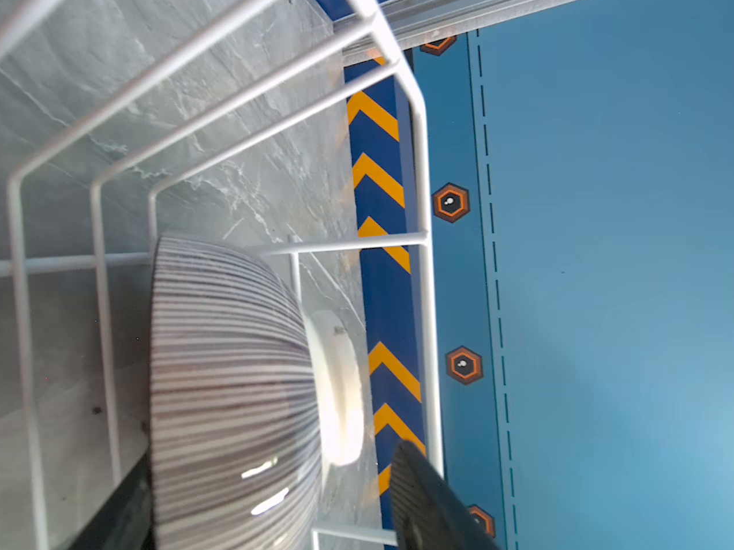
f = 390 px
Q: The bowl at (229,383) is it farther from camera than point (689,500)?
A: No
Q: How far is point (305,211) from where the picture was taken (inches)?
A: The picture puts point (305,211) at a depth of 13.0 in.
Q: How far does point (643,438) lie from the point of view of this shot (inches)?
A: Measured from the camera, point (643,438) is 20.4 in away.
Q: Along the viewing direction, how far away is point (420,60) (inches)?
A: The z-distance from the camera to point (420,60) is 19.9 in.
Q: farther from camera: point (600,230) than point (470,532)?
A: Yes
